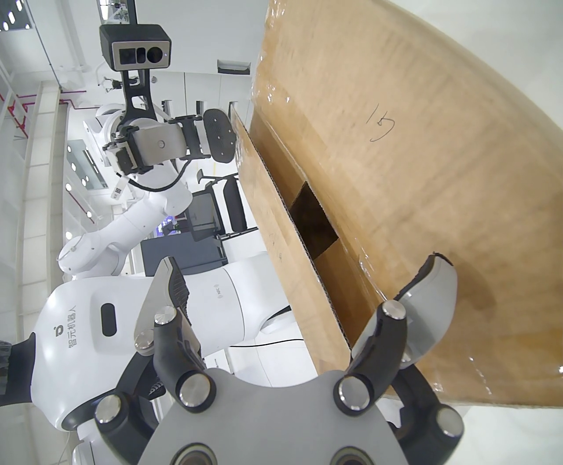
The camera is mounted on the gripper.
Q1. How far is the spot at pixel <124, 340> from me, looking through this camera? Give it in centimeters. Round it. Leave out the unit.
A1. 40

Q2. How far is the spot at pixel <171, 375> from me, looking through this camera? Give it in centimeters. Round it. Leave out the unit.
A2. 6

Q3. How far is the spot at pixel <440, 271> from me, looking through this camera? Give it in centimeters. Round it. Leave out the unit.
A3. 8

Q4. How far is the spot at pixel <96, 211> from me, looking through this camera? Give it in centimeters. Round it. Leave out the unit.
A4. 515

